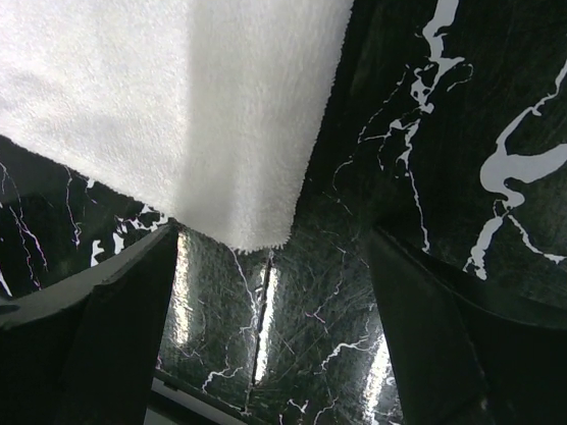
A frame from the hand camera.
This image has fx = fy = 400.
| the towel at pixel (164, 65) distance from fingertips (centimetres) | 7.4 |
